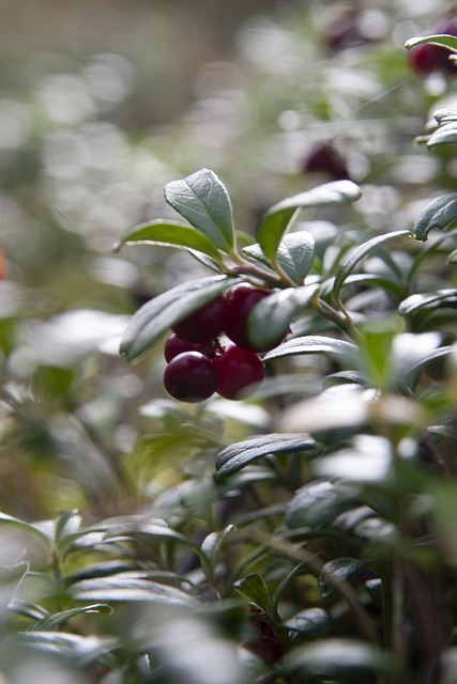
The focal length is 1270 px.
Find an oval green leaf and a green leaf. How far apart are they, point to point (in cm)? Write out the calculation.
Oval green leaf: pixel (168, 313), depth ≈ 16.3 cm
Green leaf: pixel (131, 591), depth ≈ 16.1 cm
Difference in the image plane ≈ 3.6 cm
Depth difference = 16.3 - 16.1 = 0.2 cm
Straight-line distance = √(difference in the image plane² + depth difference²) = √(3.6² + 0.2²) = 3.6 cm
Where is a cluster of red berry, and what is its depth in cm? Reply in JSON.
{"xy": [213, 355], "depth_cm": 18.7}
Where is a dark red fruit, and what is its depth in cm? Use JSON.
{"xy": [241, 313], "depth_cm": 17.1}
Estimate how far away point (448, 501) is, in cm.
13.4
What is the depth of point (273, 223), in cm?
16.9
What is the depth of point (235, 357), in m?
0.184
